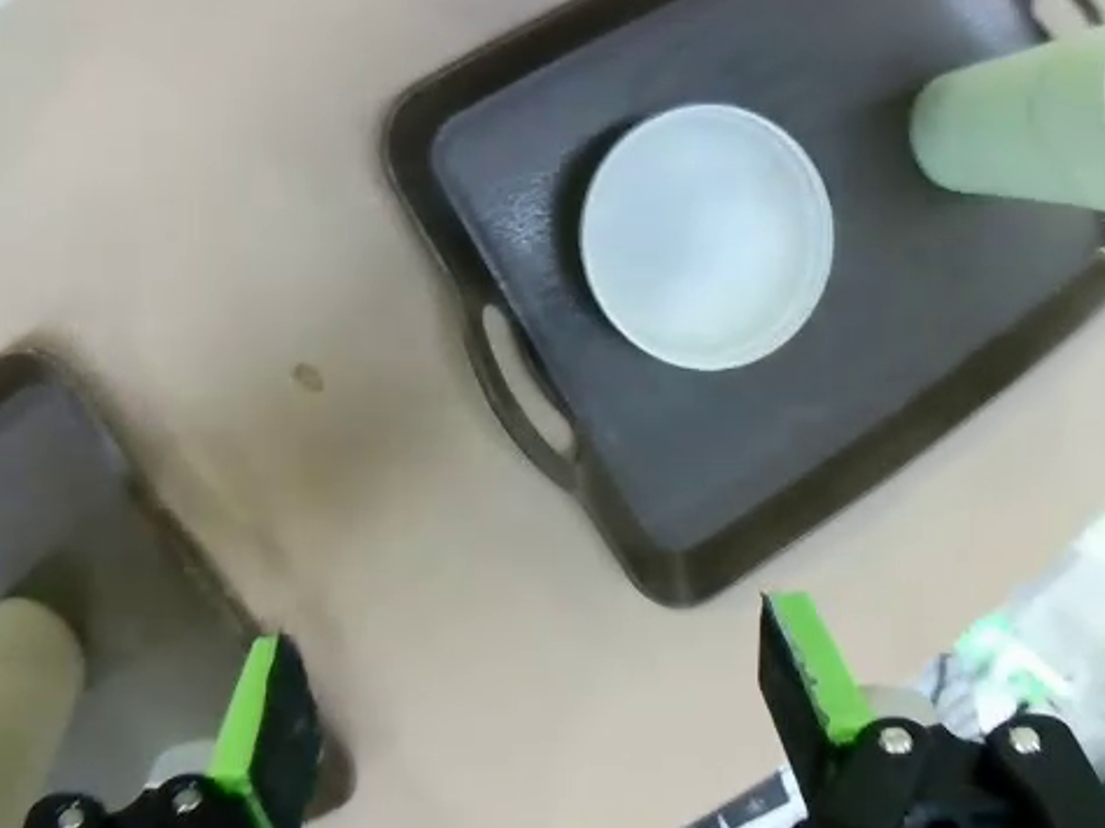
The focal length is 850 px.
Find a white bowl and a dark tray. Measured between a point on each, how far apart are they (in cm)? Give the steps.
White bowl: at (705, 206), depth ≈ 39.0 cm
Dark tray: at (807, 15), depth ≈ 41.1 cm
Offset across the image ≈ 12.1 cm
Depth offset = 41.1 − 39.0 = 2.1 cm
Straight-line distance = √(offset across the image² + depth offset²) = √(12.1² + 2.1²) = 12.3 cm
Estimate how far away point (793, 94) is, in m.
0.414
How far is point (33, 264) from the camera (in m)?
0.340
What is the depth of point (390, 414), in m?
0.393
